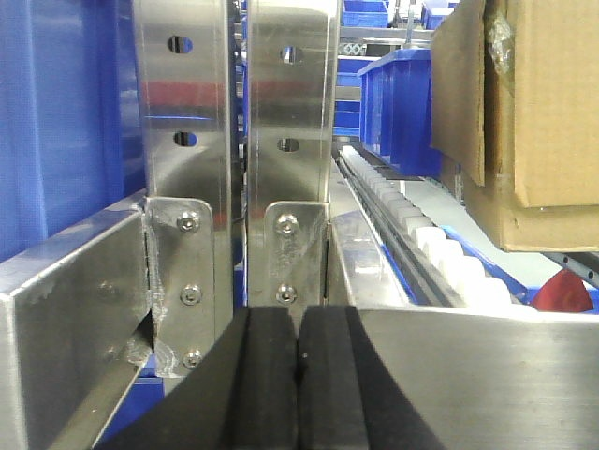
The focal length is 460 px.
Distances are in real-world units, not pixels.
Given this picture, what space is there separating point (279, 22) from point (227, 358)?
0.185 meters

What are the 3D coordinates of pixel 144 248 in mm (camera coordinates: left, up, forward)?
(88, -27, 282)

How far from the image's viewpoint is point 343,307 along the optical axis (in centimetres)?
10.3

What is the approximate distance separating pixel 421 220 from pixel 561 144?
4.53 inches

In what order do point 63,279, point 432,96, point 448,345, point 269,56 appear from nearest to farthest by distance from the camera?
point 448,345
point 63,279
point 269,56
point 432,96

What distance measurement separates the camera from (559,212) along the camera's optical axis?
12.63 inches

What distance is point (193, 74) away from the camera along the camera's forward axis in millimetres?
235

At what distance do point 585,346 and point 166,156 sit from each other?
18.2 centimetres

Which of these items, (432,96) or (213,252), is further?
(432,96)

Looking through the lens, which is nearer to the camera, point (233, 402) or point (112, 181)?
point (233, 402)

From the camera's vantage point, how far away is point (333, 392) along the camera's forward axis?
74mm

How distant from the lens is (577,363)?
0.116 metres

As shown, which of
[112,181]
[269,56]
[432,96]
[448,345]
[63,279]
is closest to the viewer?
[448,345]

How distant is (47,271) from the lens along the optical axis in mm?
162

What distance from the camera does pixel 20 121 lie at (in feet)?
0.691

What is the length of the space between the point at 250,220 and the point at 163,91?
9.0cm

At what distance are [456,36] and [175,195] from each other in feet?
0.987

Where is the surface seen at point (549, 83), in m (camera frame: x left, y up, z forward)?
(-0.168, 0.078, 0.298)

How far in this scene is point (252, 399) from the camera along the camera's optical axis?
7.7 centimetres

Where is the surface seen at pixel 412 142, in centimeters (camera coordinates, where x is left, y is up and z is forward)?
(-17.4, 8.9, 65.1)

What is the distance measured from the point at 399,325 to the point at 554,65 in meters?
0.258

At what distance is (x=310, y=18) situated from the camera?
226mm

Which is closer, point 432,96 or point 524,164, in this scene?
point 524,164
